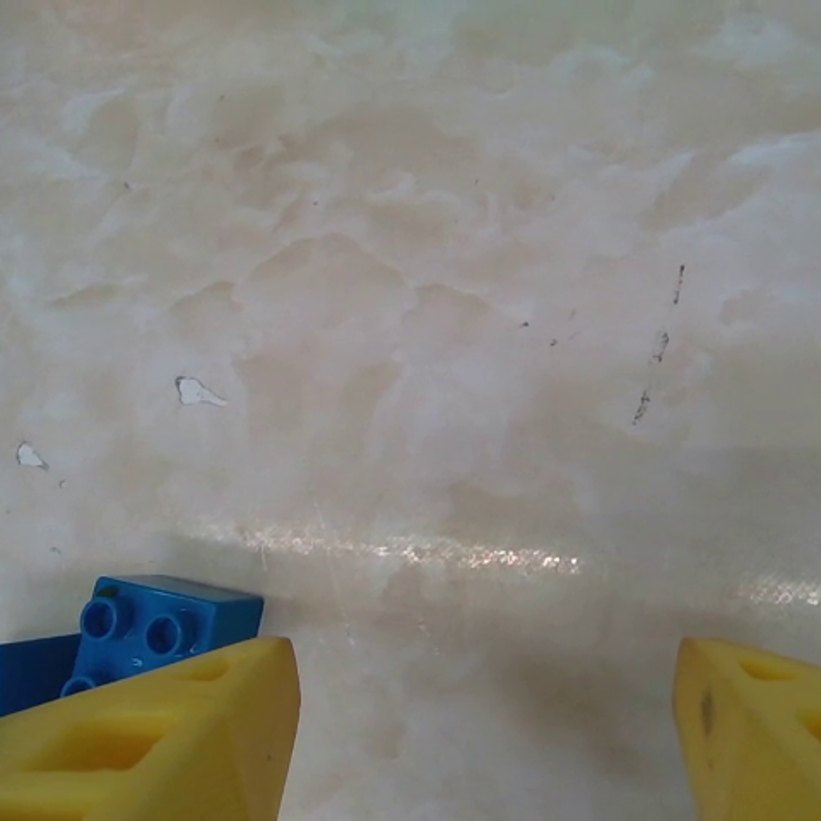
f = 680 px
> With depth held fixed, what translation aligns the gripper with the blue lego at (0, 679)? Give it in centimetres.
9.9 to the left; 3.5 down
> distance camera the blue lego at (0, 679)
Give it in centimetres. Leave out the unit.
13.6
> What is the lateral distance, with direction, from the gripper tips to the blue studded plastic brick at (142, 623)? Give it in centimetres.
7.4 to the left
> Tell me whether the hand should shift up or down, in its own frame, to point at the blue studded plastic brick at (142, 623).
down
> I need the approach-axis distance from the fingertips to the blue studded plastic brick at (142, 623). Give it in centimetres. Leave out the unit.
4.2
